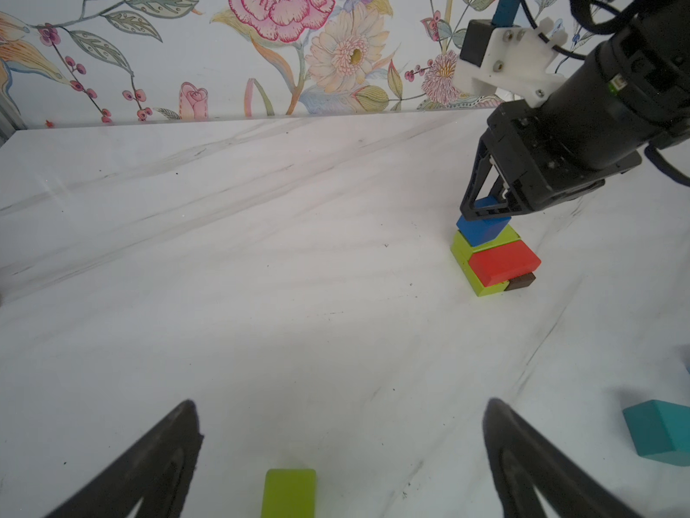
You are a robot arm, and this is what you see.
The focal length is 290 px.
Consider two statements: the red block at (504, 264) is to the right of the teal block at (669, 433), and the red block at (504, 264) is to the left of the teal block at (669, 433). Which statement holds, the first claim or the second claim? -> the second claim
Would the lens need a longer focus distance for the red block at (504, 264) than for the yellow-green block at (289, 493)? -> yes
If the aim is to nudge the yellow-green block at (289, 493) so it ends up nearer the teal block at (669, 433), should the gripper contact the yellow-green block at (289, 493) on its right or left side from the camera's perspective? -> left
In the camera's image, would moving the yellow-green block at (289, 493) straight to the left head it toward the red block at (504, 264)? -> no
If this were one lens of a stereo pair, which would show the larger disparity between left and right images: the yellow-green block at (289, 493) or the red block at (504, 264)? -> the yellow-green block
